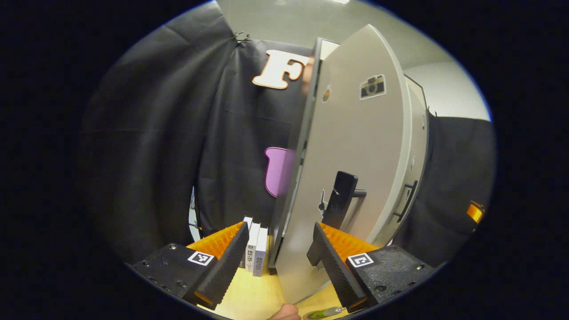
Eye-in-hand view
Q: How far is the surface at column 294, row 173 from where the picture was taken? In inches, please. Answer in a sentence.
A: Along the camera's viewing axis, the surface at column 294, row 173 is 12.7 inches out.
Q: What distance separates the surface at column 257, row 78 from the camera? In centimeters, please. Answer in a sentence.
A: The range from the camera to the surface at column 257, row 78 is 58.8 centimeters.
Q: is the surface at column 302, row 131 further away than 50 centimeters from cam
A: No.
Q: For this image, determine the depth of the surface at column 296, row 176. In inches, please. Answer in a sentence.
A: The range from the camera to the surface at column 296, row 176 is 12.8 inches.
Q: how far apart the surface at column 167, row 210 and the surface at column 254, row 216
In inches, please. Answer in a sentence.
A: Measured point to point, the surface at column 167, row 210 and the surface at column 254, row 216 are 18.2 inches apart.
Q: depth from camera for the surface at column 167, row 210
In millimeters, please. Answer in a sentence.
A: The camera is separated from the surface at column 167, row 210 by 391 millimeters.
